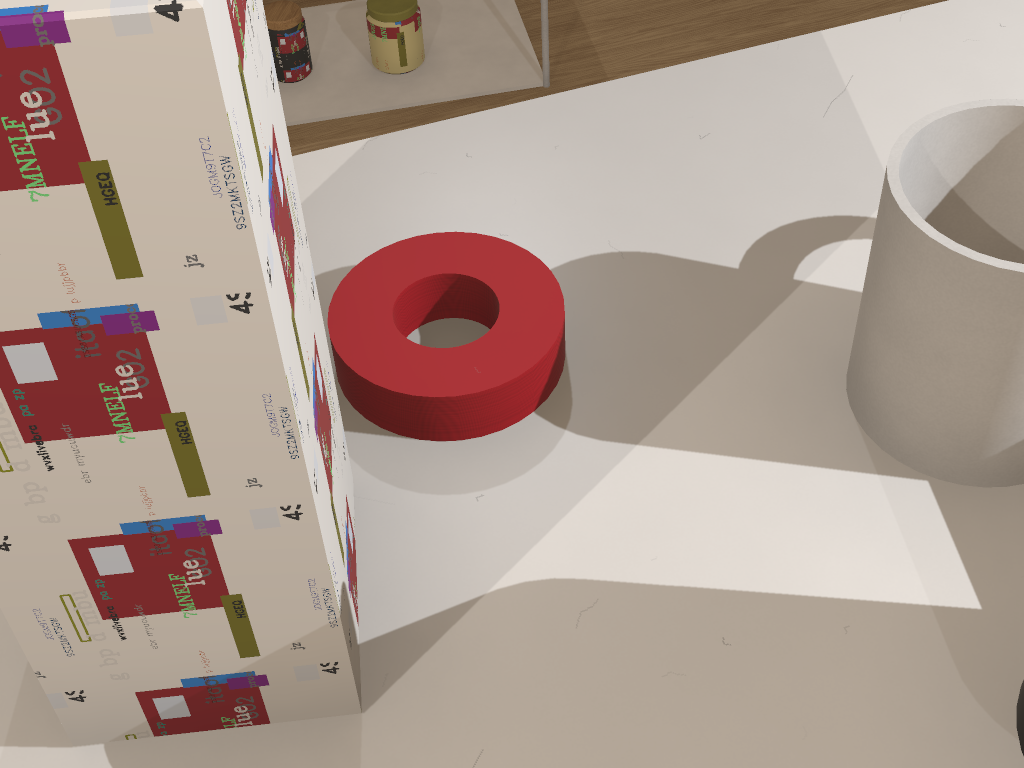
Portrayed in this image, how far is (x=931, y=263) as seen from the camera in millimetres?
352

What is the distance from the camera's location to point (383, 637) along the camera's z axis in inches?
14.54

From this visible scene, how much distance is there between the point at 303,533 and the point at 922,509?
181 mm

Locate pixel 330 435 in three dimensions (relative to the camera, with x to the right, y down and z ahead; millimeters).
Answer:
(-44, 12, 346)

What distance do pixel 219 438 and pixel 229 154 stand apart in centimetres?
6.8

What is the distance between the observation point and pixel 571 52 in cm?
217.4

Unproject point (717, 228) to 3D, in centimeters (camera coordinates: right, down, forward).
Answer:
(6.8, -5.2, 47.4)

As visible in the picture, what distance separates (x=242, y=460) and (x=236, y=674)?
77 millimetres

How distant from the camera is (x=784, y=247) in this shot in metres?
0.466

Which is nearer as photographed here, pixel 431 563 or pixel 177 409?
pixel 177 409

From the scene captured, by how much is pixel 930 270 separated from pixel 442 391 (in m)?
0.136

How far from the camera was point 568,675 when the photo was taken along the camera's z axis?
1.179 ft

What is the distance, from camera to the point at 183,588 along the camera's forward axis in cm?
30.9

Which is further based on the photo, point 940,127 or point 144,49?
point 940,127

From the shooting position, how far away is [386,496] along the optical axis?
0.401 meters

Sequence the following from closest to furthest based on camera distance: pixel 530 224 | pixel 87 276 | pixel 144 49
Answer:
pixel 144 49
pixel 87 276
pixel 530 224

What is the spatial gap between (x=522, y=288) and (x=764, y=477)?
92 millimetres

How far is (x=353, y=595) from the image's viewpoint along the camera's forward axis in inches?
14.37

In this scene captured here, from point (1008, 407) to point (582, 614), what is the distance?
0.404 ft

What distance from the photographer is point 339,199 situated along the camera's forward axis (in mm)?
492

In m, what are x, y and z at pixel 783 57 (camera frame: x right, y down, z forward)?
(0.102, -0.123, 0.539)

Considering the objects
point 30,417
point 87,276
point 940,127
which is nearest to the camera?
point 87,276
